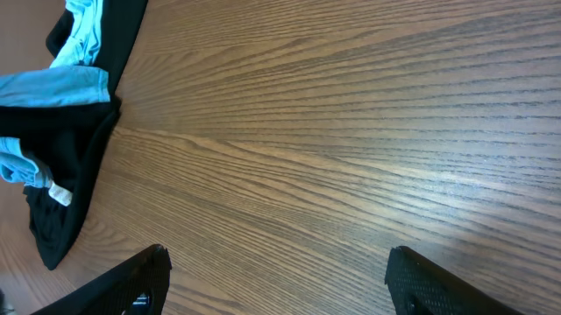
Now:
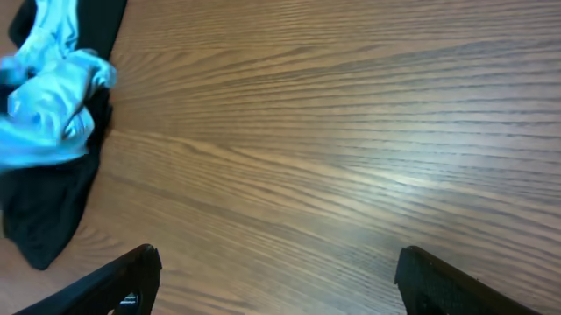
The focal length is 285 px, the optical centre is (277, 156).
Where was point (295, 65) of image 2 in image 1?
[292, 57]
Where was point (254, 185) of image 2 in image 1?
[249, 180]
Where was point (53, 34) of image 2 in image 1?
[81, 44]
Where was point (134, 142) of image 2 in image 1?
[143, 140]
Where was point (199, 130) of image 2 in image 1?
[200, 126]
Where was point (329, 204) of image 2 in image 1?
[321, 198]
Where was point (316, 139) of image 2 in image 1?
[310, 130]
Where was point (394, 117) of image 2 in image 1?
[390, 104]
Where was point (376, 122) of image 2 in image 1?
[371, 109]
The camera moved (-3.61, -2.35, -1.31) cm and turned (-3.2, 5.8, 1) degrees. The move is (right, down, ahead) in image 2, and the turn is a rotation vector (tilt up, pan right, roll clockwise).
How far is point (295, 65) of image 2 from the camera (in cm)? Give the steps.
Same point in image 1: (292, 57)
Lens distortion: small
Corrected for the turn = (292, 57) rotated by (3.2, -5.8, -1) degrees = (261, 39)
Disparity in x = 261 - 295 = -34 px
Pixels from centre = 261 - 277 = -16 px
Depth = (focal length * move right - pixels from centre * move ahead) / disparity = (285 * (-3.61) - (-16) * (-1.31)) / (-34) = (-1028.85 - 20.96) / (-34) = -1049.81 / (-34) = 30.9 cm
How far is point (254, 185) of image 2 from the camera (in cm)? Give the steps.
Same point in image 1: (249, 180)
Lens distortion: small
Corrected for the turn = (249, 180) rotated by (3.2, -5.8, -1) degrees = (220, 165)
Disparity in x = 220 - 254 = -34 px
Pixels from centre = 220 - 277 = -57 px
Depth = (focal length * move right - pixels from centre * move ahead) / disparity = (285 * (-3.61) - (-57) * (-1.31)) / (-34) = (-1028.85 - 74.67) / (-34) = -1103.52 / (-34) = 32.5 cm
